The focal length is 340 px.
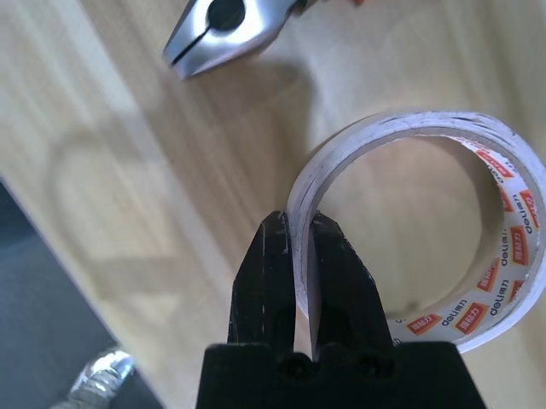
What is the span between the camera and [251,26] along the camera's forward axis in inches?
3.88

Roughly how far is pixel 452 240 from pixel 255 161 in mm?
81

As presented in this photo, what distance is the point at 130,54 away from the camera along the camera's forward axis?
0.107 m

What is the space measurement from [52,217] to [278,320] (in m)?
0.090

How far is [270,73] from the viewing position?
0.362ft

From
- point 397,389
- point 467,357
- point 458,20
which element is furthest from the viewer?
point 467,357

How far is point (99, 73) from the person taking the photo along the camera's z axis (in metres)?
0.108

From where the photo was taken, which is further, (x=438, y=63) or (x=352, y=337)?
(x=438, y=63)

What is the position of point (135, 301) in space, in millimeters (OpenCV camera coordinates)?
(-50, 37, 126)

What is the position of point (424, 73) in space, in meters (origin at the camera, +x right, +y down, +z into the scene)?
(0.052, -0.043, 0.113)

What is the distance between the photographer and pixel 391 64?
4.39 inches

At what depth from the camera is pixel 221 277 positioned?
0.411ft

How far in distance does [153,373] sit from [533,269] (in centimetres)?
14.7

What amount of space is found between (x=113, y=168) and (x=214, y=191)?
0.114 ft

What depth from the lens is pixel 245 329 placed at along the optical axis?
7.4cm

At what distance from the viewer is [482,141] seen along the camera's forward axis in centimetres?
10.5

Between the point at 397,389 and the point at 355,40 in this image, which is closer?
the point at 397,389

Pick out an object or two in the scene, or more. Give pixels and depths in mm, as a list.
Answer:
- white tape roll (426,122): 100 mm
